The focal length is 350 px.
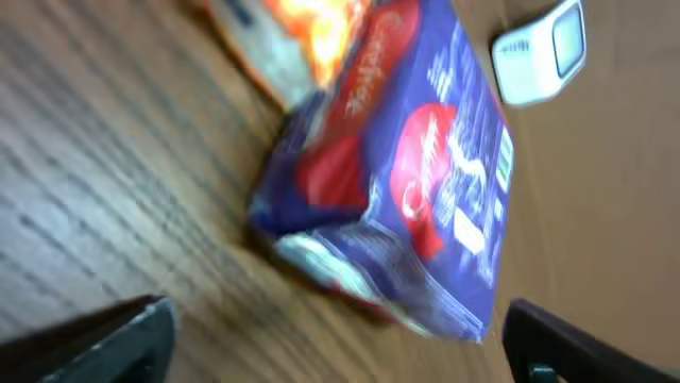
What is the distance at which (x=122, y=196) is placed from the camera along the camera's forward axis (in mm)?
93

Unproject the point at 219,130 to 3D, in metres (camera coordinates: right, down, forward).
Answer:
(-0.042, -0.021, 0.122)

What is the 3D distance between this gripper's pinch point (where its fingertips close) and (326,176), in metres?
0.041

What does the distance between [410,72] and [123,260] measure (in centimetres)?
10.4

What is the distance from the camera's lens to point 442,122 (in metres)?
0.130

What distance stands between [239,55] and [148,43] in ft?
0.102

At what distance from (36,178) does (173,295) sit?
46 mm

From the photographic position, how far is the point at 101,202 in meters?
0.089

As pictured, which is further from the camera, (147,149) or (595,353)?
(147,149)

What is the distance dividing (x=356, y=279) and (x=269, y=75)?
82 mm

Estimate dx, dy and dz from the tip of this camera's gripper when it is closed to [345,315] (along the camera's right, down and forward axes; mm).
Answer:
(4, 25, 70)

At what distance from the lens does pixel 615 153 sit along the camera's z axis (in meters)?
0.562

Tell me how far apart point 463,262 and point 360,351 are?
0.073 m

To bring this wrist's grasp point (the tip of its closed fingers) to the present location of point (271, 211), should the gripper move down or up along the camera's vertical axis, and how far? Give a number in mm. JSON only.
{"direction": "up", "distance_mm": 28}

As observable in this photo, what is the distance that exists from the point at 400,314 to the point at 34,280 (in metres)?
0.123

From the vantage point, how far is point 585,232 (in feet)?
2.165

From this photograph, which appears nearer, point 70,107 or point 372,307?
point 70,107

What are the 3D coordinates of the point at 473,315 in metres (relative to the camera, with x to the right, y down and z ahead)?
(0.057, 0.053, 0.145)

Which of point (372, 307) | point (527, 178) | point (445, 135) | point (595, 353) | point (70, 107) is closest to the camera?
point (595, 353)

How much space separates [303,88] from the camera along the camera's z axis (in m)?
0.132

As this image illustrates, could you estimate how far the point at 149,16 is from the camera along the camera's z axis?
0.340 feet

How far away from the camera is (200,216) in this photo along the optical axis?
11.1 cm

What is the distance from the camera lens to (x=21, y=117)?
3.06 inches

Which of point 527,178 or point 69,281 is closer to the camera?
point 69,281

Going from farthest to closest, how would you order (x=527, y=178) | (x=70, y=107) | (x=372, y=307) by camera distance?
(x=527, y=178) → (x=372, y=307) → (x=70, y=107)

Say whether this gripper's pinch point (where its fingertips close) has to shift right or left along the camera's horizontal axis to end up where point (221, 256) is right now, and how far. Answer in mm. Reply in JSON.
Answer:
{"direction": "left", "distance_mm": 39}

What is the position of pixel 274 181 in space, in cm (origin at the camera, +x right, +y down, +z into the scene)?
(-2.2, -0.3, 12.2)
